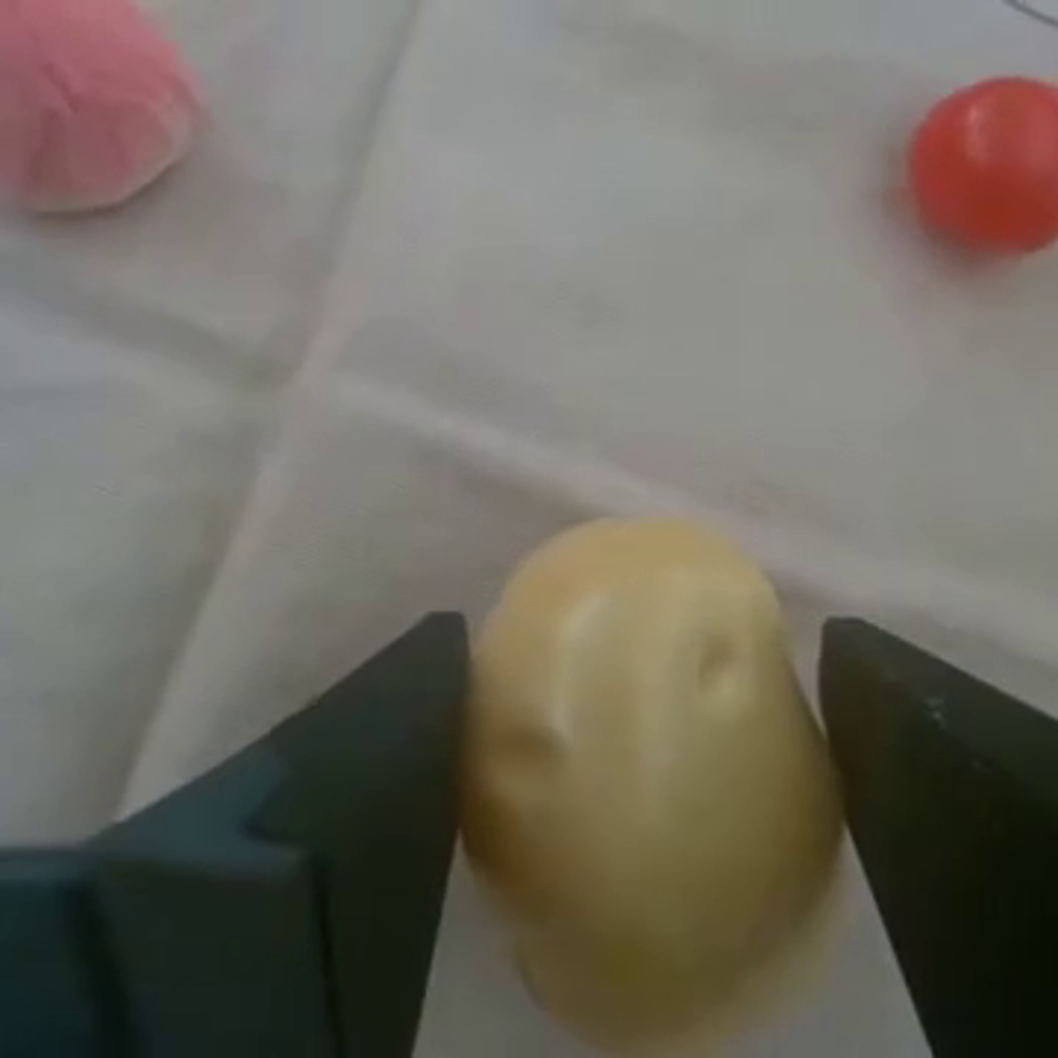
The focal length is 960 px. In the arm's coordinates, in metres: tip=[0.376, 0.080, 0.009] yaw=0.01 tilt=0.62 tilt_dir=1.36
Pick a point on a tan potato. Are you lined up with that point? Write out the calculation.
Tan potato: pixel (648, 771)
Spot straight below the gripper: (641, 685)
Gap right in the picture ≈ -0.004 m
Gap up in the picture ≈ -0.009 m
Picture right, in the arm's axes = (cos(yaw), sin(yaw)) = (cos(0.01), sin(0.01)) = (1.000, 0.010)
Picture up, in the arm's axes = (-sin(yaw), cos(yaw)) = (-0.010, 1.000)
Move = gap right · picture right + gap up · picture up = -0.004 · (1.000, 0.010) + (-0.009) · (-0.010, 1.000) = (-0.004, -0.009) m
Goal = tip + move = (0.376, 0.080) + (-0.004, -0.009) = (0.372, 0.071) m
Length of the move = √((-0.004)² + (-0.009)²) = 0.010 m
Lined up (within 0.02 m)? 0.010 < 0.02, so yes
